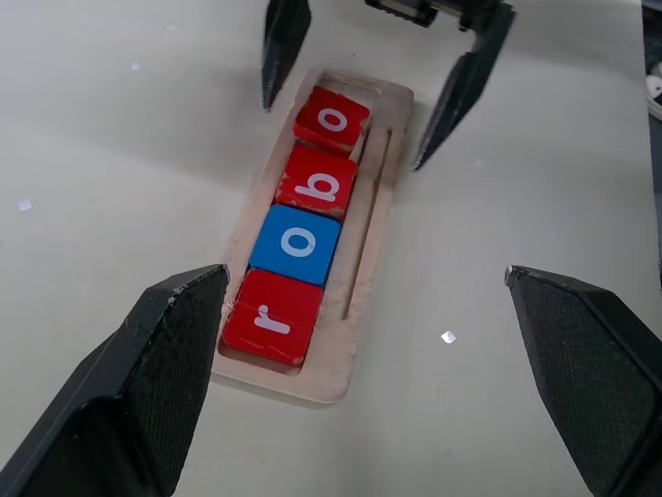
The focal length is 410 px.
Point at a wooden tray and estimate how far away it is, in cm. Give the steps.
Location: (365, 260)
Edges: (244, 216), (379, 248)
Apparent size = sqrt((379 - 244)**2 + (248 - 216)**2) = 139 px
True size ~ 6.0 cm
Distance = focal length * true size / apparent size = 410 * 6.0 / 139 = 17.7 cm
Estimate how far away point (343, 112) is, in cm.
19.7
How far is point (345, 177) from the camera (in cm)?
18.4
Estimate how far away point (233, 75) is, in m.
0.219
